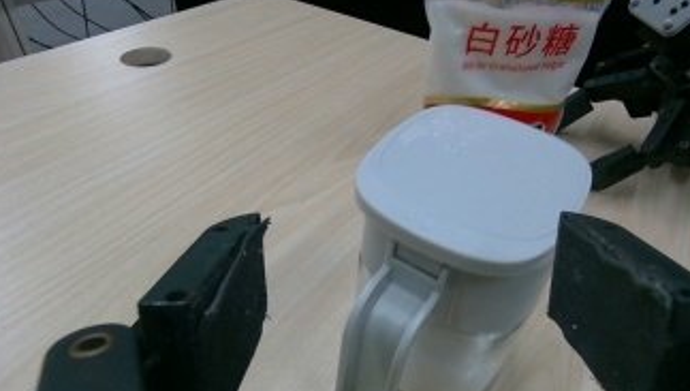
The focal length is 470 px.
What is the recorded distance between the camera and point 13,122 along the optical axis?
0.38 meters

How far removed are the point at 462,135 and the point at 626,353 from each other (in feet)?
0.40

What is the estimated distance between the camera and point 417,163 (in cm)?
16.6

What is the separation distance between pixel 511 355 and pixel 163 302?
215 mm

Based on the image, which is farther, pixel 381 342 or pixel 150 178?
pixel 150 178

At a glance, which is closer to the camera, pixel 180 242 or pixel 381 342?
pixel 381 342

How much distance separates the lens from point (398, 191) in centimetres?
15.4

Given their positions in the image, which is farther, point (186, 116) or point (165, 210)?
point (186, 116)

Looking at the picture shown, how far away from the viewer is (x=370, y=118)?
0.42 meters

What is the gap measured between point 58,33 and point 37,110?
1300mm

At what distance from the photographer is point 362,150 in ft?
1.24

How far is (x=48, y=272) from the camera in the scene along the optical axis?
267 mm

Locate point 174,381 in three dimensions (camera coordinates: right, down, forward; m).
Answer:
(-0.026, 0.028, 0.071)

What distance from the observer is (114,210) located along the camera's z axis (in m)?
0.31

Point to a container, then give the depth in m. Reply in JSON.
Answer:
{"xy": [471, 186], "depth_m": 0.158}

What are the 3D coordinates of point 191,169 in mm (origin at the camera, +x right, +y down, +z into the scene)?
(-111, -18, 345)

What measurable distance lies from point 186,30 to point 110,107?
182 mm

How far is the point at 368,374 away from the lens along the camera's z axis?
160mm
